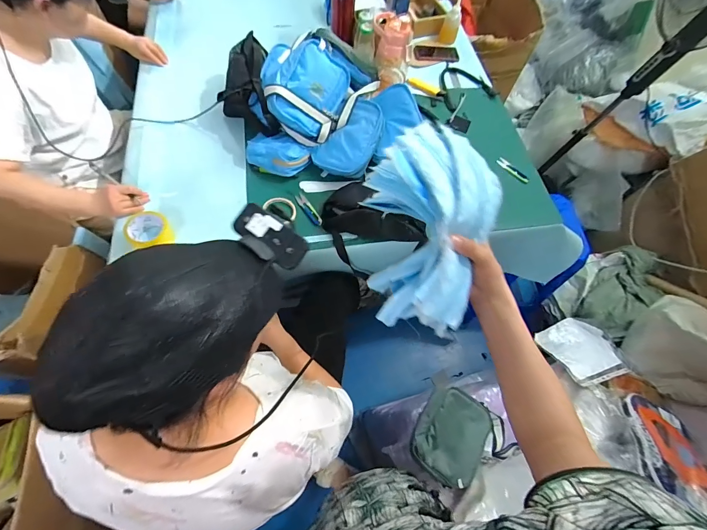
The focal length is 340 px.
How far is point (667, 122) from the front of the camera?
1124mm

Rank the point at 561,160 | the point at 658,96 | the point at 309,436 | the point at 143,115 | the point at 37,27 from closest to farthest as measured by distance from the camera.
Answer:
the point at 309,436
the point at 37,27
the point at 143,115
the point at 658,96
the point at 561,160

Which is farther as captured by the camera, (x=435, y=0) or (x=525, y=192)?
(x=435, y=0)

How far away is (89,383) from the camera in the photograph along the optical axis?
0.304m

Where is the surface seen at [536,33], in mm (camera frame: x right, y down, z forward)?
(698, -885, 1311)

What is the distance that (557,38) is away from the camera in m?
1.677

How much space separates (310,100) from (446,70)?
0.561 metres

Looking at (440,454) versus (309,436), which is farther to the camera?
(440,454)

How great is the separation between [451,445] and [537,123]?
1.452 m

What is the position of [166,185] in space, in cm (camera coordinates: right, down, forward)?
(-50.7, -21.5, 93.0)

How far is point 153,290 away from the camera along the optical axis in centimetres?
31.2

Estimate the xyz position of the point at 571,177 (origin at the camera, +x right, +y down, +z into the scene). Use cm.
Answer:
(95.0, -38.2, 149.8)

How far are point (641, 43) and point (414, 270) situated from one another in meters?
1.705

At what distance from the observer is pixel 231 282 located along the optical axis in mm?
366

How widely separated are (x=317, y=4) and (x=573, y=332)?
1.478 m

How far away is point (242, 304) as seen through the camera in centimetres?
36.8

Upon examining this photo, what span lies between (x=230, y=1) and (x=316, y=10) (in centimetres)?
33.2

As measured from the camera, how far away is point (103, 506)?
0.460 meters

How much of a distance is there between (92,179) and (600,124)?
5.868 ft

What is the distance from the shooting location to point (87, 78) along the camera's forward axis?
40.43 inches

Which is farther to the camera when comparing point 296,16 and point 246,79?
point 296,16

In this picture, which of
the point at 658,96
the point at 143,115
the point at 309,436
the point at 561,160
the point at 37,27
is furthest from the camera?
the point at 561,160

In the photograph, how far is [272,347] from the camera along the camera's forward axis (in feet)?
2.483
